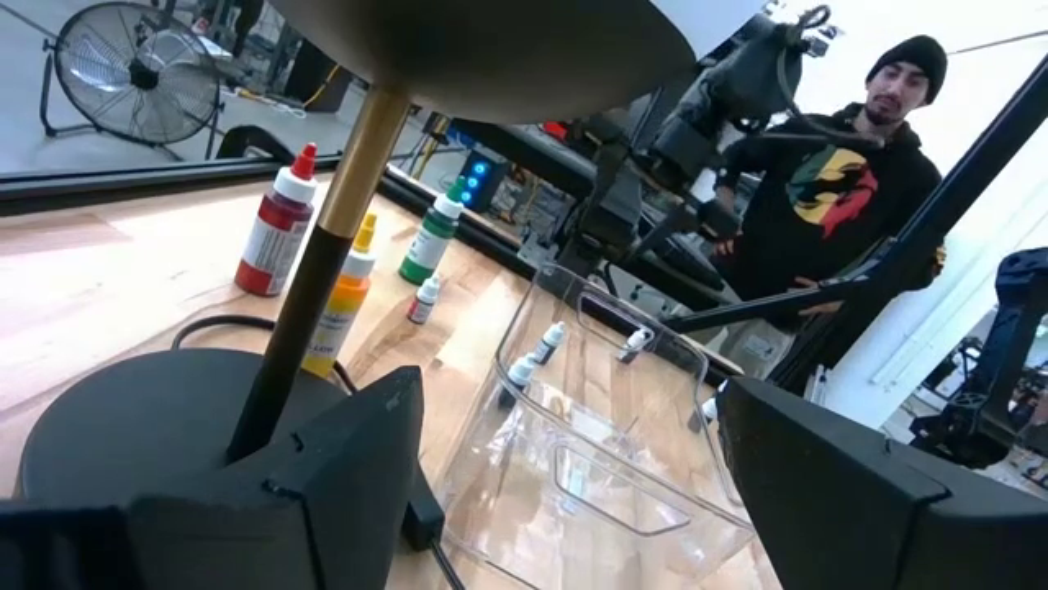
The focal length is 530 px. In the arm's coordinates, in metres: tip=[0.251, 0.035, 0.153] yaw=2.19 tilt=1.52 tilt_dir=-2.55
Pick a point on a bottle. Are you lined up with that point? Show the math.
Bottle: at (285, 210)
Spot straight below the gripper: below the image
Offset right in the image: about -0.153 m
Offset up in the image: about 0.293 m
Image right, in the arm's axes = (cos(yaw), sin(yaw)) = (cos(2.19), sin(2.19)) = (-0.580, 0.814)
Image up, in the arm's axes = (-sin(yaw), cos(yaw)) = (-0.814, -0.580)
Move = offset right * image right + offset up * image up = -0.153 * (-0.580, 0.814) + 0.293 * (-0.814, -0.580) = (-0.150, -0.294) m
New position = tip + move = (0.251, 0.035) + (-0.150, -0.294) = (0.101, -0.259) m
Length of the move = sqrt((-0.150)^2 + (-0.294)^2) = 0.330 m
Lined up (within 0.02 m)? 0.330 >= 0.02, so no
